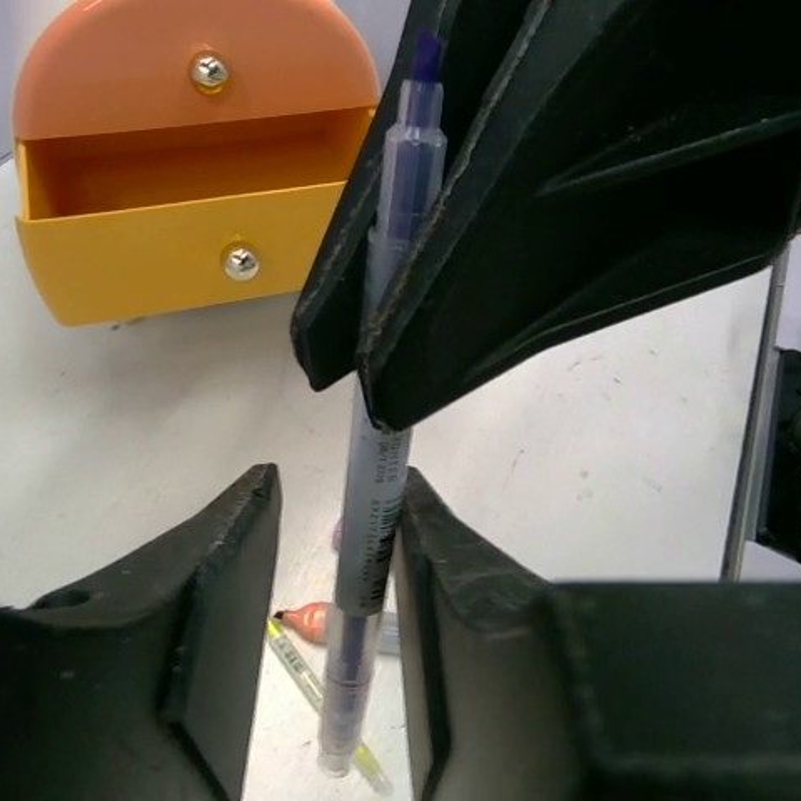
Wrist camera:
1. Locate an orange semicircular drawer with one point.
194,75
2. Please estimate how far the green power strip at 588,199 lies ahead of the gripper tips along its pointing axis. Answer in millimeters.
Can't see any green power strip.
3. distance gripper fingertips→the yellow drawer at 171,251? Answer in millimeters.
261 millimeters.
